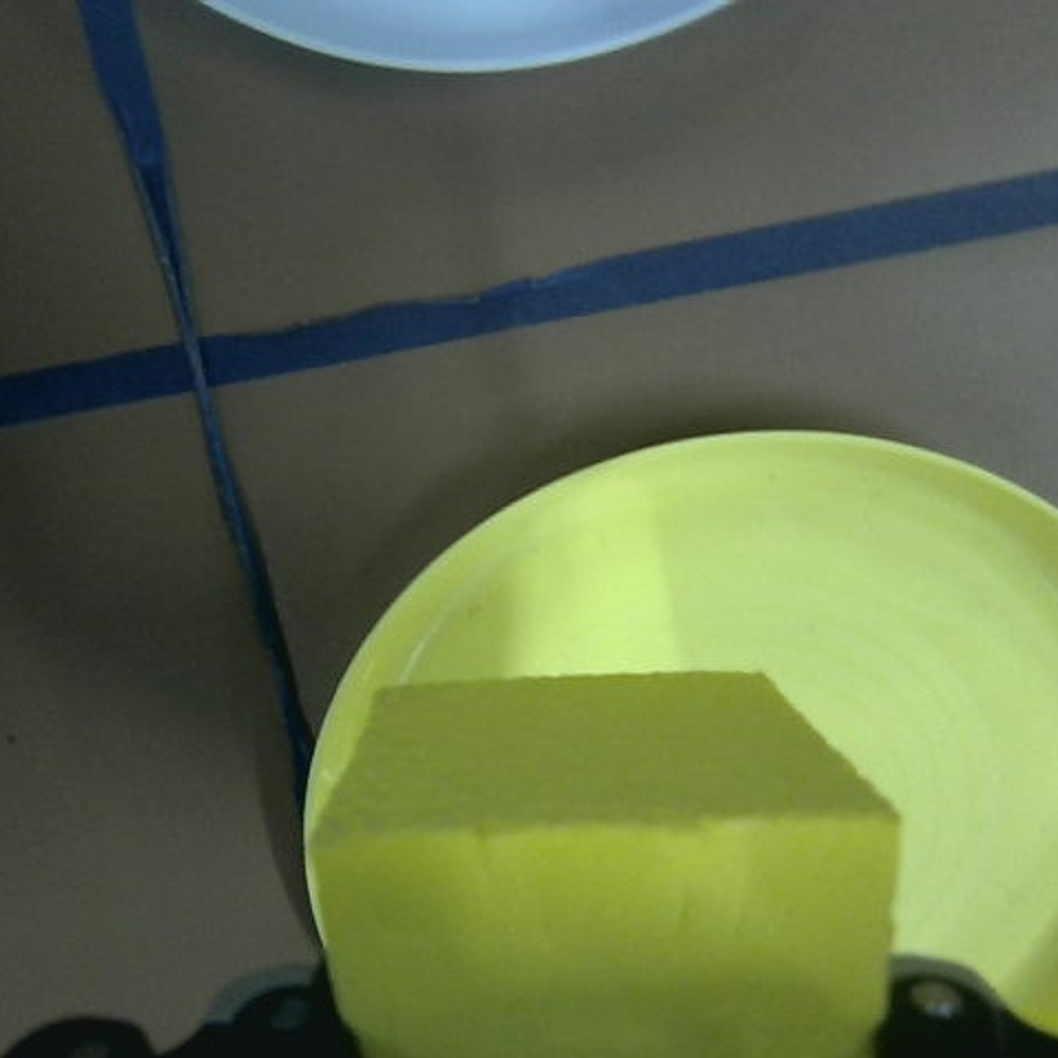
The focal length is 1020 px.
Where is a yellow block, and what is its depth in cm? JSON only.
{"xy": [609, 851], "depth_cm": 10.7}
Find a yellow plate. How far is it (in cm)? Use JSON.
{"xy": [944, 667], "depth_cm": 23.5}
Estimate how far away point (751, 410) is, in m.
0.226
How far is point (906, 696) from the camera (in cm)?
23.8
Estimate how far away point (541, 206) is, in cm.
21.4
